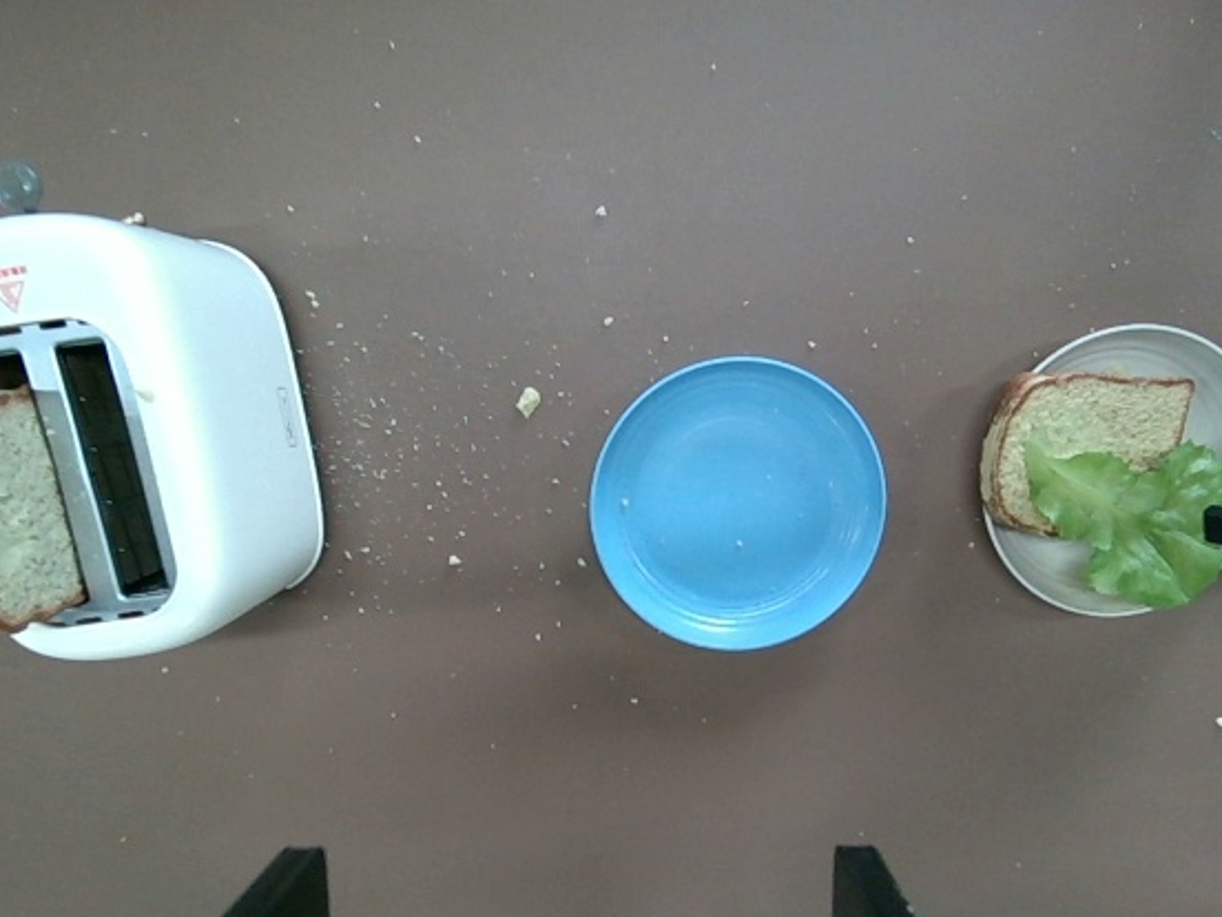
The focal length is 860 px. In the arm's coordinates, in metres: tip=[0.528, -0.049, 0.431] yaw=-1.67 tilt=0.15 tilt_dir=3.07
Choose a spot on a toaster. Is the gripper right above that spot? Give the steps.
Toaster: at (147, 333)
Where the gripper would land: (619, 487)
Gap right in the image ≈ -0.224 m
Gap up in the image ≈ 0.105 m
Image right, in the arm's axes = (cos(yaw), sin(yaw)) = (cos(-1.67), sin(-1.67)) = (-0.099, -0.995)
Image up, in the arm's axes = (-sin(yaw), cos(yaw)) = (0.995, -0.099)
Move = gap right * image right + gap up * image up = -0.224 * (-0.099, -0.995) + 0.105 * (0.995, -0.099) = (0.127, 0.212) m
New position = tip + move = (0.528, -0.049) + (0.127, 0.212) = (0.655, 0.163) m
Distance to move = sqrt(0.127^2 + 0.212^2) = 0.247 m
Lined up (within 0.02 m)? 0.247 >= 0.02, so no
